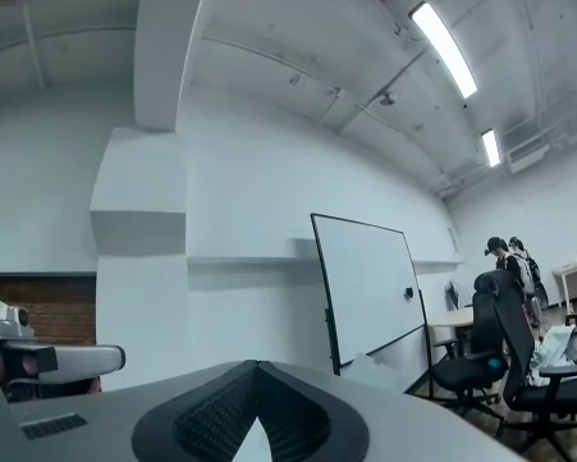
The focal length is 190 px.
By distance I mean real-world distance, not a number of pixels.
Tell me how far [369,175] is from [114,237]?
2415 mm

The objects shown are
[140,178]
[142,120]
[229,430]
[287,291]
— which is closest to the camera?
[229,430]

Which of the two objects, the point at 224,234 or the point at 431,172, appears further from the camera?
the point at 431,172

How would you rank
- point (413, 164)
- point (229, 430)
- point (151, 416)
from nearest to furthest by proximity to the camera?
point (151, 416) → point (229, 430) → point (413, 164)

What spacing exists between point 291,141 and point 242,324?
1.534 meters

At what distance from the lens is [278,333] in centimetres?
105.9

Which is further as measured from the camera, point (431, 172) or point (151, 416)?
point (431, 172)

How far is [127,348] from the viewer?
1.695ft

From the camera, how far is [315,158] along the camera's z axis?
5.826 ft

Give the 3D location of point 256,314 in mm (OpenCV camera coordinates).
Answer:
(-182, 484, 1045)

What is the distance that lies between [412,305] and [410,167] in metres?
2.602

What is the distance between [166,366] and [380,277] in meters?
1.399

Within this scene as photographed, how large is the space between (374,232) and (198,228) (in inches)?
49.95

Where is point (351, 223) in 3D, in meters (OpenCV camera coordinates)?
(0.445, -0.061, 1.375)

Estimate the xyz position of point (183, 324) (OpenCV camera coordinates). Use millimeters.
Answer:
(-442, 388, 679)

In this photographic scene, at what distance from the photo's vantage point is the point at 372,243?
143.1 centimetres

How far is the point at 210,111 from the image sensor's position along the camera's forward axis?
1.372 meters

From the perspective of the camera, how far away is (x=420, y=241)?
236.7cm

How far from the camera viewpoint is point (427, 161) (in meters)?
3.028

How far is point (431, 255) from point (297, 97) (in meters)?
2.578

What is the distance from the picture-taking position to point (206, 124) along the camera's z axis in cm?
128.9

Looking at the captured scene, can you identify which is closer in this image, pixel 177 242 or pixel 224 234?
pixel 177 242

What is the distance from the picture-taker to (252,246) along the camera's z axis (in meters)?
1.049
